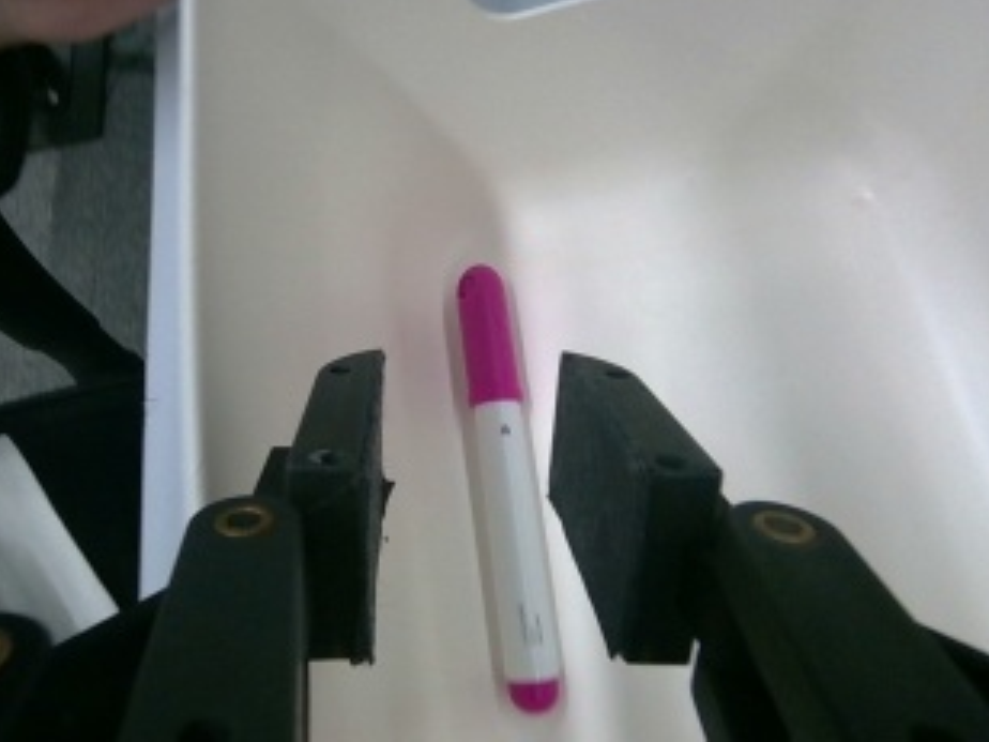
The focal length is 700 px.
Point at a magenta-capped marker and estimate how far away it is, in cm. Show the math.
Position in the image: (483, 316)
Edges: (479, 267), (496, 400)
Span in pixels = √((496 − 479)² + (400 − 267)²) = 134 px
Actual span ≈ 4.3 cm
Distance = focal length × actual span ÷ span in pixels = 700 × 4.3 ÷ 134 = 22.5 cm
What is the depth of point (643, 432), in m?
0.08
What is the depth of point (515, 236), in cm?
23.6
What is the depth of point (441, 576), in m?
0.20
